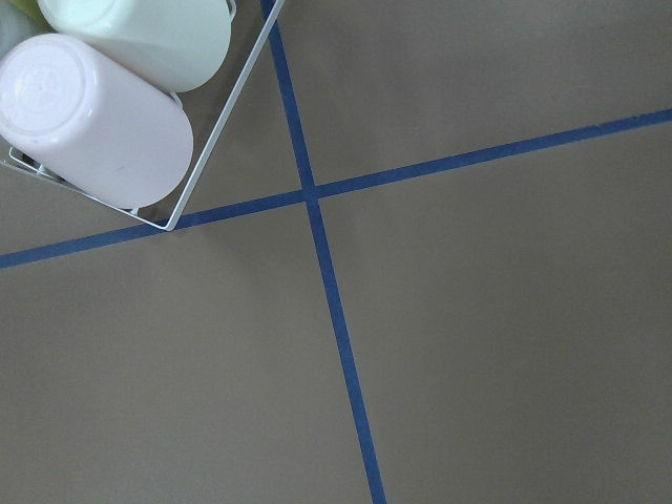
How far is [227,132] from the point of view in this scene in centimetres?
38.2

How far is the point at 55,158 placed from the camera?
0.225 meters

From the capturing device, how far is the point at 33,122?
21.5cm

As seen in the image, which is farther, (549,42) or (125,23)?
(549,42)

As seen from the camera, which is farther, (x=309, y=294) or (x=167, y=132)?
(x=309, y=294)

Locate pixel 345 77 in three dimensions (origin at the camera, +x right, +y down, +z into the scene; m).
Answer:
(0.007, -0.140, 0.386)

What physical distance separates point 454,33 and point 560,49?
0.086 m

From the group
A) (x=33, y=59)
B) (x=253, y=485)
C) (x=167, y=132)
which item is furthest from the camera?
(x=253, y=485)

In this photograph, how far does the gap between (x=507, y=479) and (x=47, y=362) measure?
36.1cm

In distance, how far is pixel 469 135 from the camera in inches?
15.15

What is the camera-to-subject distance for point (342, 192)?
0.381 metres

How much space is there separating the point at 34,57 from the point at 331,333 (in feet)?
0.831

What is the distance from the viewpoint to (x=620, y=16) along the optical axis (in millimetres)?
391

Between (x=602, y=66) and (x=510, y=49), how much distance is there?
75 millimetres

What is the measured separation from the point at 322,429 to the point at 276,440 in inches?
1.41

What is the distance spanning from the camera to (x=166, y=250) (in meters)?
0.376

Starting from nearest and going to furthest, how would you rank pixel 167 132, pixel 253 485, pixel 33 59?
1. pixel 33 59
2. pixel 167 132
3. pixel 253 485

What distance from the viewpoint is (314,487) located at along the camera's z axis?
14.52 inches

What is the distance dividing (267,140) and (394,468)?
0.271 metres

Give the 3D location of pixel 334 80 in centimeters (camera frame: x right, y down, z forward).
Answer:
(-0.2, -13.8, 38.5)

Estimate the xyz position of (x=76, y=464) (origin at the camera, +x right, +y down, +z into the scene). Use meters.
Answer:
(-0.196, 0.158, 0.366)

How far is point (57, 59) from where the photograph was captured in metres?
0.218

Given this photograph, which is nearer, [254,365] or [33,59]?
[33,59]
